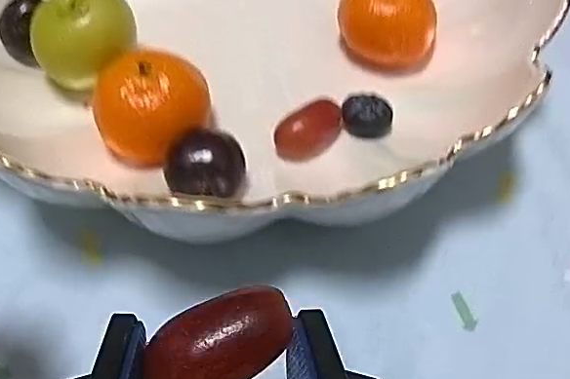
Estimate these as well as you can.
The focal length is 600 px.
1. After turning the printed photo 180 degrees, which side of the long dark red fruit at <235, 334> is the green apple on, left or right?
right
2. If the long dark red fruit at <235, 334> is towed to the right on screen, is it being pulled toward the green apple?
no
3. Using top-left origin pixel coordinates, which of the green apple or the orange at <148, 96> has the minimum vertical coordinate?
the green apple
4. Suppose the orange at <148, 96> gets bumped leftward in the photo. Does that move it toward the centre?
no
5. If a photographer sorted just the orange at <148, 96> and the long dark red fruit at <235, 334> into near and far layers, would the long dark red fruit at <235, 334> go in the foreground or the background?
the foreground
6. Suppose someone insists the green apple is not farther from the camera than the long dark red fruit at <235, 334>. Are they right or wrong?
wrong
